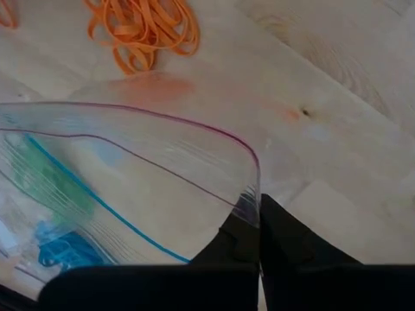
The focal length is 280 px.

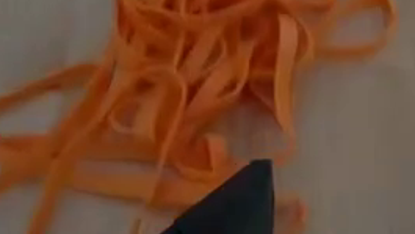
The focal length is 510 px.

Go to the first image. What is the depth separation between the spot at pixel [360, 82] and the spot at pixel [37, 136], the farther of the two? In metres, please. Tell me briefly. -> Looks like 0.094 m.
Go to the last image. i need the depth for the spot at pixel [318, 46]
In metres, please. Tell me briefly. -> The depth is 0.186 m.
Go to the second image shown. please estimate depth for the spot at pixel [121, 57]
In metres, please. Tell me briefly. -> Looks like 0.177 m.
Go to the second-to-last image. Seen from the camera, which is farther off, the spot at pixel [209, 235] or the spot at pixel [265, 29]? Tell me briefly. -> Probably the spot at pixel [209, 235].
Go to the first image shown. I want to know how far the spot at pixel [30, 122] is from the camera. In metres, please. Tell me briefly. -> About 0.321 m.
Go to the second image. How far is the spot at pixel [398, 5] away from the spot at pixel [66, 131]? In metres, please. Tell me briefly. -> I'd say 0.135 m.
